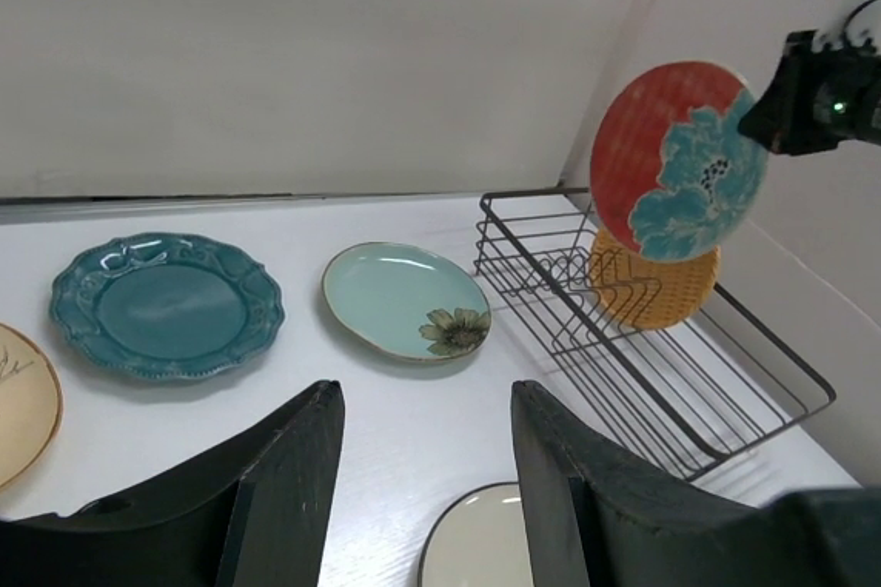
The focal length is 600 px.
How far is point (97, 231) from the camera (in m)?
0.636
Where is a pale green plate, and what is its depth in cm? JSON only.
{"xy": [405, 301], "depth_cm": 70.9}
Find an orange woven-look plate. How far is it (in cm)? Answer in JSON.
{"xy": [652, 285], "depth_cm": 76.8}
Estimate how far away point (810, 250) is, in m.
0.798
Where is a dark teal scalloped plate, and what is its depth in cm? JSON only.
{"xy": [167, 304], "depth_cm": 58.7}
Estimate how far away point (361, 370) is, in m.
0.614
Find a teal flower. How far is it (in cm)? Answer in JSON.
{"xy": [675, 157], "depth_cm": 65.1}
